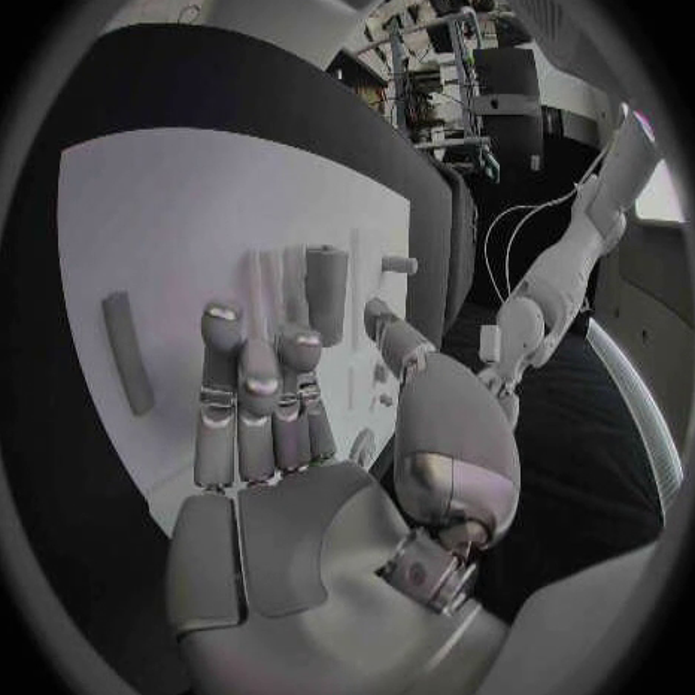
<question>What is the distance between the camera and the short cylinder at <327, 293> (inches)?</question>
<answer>Somewhere near 5.5 inches.</answer>
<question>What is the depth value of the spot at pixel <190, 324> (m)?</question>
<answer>It's roughly 0.093 meters from the lens.</answer>
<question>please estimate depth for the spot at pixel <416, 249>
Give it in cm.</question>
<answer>33.6 centimeters from the camera.</answer>
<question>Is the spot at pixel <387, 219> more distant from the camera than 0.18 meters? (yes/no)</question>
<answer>yes</answer>
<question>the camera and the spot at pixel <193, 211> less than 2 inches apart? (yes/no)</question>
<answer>no</answer>
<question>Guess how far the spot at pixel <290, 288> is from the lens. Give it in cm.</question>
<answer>Approximately 13.6 centimeters.</answer>
